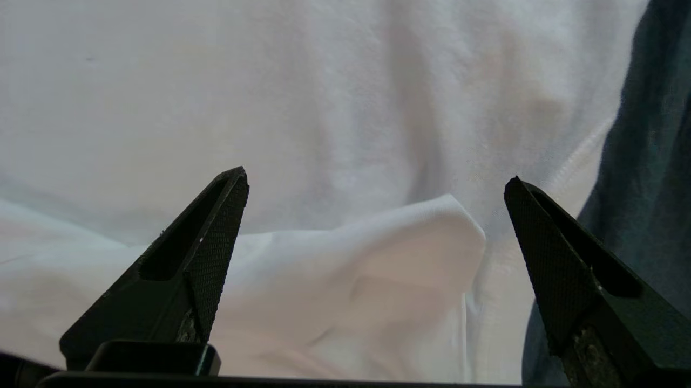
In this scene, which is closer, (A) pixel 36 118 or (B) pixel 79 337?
(B) pixel 79 337

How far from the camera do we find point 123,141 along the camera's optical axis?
0.14m

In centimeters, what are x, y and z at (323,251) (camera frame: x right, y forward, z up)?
(-1.0, 15.0, -2.4)

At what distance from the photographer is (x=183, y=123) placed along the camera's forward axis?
143 mm

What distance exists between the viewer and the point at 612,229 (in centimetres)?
16.7

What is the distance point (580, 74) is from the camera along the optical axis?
0.14 metres

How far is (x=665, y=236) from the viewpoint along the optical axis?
0.568 feet

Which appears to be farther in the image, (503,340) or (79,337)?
(503,340)

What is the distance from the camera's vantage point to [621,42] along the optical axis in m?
0.15

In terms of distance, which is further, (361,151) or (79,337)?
(361,151)

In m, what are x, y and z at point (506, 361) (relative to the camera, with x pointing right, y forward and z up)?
(0.072, 0.156, -0.075)

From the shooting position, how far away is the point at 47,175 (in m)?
0.14

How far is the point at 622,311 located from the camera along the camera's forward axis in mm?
69

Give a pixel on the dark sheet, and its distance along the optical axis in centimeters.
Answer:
(658, 135), 16.0 centimeters

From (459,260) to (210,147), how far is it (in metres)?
0.12

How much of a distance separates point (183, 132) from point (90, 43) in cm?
5.0

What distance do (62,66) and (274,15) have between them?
0.286ft

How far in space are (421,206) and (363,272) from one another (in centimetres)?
3.8
